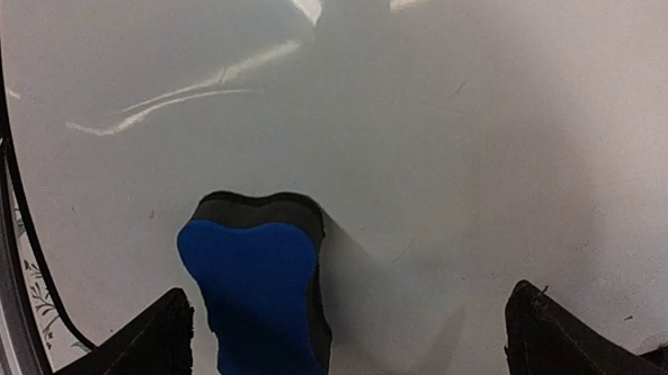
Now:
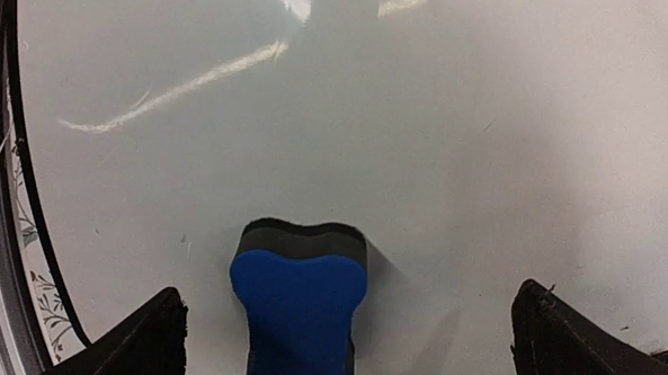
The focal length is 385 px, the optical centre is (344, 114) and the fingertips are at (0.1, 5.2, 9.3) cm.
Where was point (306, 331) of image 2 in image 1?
[260, 306]
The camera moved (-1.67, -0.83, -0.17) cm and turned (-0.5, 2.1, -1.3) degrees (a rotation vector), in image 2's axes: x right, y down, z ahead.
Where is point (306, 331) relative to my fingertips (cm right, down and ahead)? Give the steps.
Same point in image 1: (260, 306)
Lens distortion: too large to triangulate
Depth ≈ 10.1 cm
Right of the camera ≈ -1.1 cm
Down from the camera ≈ 6.4 cm
Offset = (right, down, depth) - fingertips = (-1.1, 6.4, 10.1) - (0.1, 5.2, 9.3) = (-1.2, 1.2, 0.8) cm
Between the fingers? maybe
